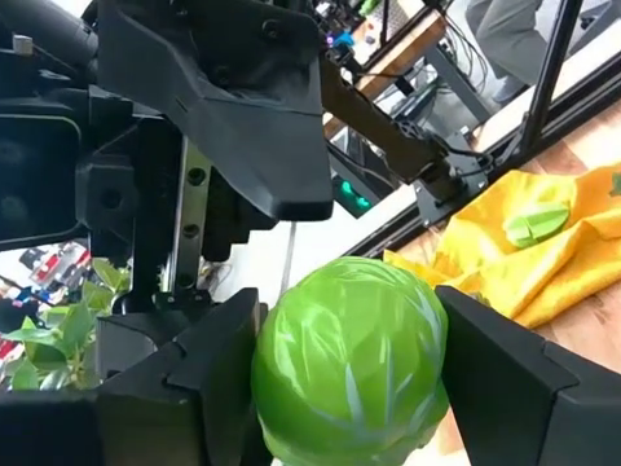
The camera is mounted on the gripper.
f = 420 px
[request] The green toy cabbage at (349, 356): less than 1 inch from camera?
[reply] No.
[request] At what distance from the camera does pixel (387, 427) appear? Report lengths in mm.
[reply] Its depth is about 79 millimetres.
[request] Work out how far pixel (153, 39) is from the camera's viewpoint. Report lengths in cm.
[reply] Depth: 10.9 centimetres.
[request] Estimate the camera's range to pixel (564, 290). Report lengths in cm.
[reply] Close to 45.9 centimetres.
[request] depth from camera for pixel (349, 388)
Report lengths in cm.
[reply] 7.8 centimetres.
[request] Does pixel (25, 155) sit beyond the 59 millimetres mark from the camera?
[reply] Yes.
